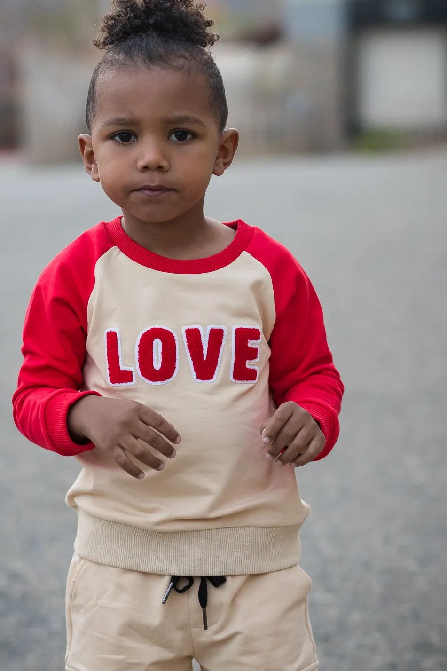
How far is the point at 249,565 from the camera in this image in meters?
1.56

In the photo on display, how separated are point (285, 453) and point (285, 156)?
1675 cm

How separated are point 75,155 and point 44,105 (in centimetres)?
93

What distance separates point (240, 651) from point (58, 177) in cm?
1324

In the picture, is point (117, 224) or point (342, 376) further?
point (342, 376)

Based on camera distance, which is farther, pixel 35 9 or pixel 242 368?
pixel 35 9

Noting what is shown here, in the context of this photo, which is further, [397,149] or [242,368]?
[397,149]

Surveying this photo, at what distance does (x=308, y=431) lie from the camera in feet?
4.84

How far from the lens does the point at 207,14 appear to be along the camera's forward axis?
5.50 ft

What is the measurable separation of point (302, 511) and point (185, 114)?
0.60 metres

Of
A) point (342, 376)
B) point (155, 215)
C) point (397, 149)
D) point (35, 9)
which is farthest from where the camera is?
point (35, 9)

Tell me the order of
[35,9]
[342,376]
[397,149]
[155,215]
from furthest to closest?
[35,9] > [397,149] > [342,376] > [155,215]

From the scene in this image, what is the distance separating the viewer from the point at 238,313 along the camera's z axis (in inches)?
60.2

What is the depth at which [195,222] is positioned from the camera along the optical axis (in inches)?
61.3

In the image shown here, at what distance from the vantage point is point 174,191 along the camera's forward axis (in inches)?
57.9

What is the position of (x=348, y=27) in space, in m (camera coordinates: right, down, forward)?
(2.31, -5.69, 20.46)

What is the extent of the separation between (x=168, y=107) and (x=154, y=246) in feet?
0.68

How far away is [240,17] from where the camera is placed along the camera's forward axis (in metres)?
30.4

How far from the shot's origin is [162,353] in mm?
1514

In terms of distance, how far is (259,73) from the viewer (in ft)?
66.7

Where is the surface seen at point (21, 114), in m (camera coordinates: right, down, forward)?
(-4.78, -5.23, 26.08)

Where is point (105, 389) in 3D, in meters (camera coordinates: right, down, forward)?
(-0.17, 0.08, 1.55)

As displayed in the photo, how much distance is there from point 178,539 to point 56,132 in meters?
15.3
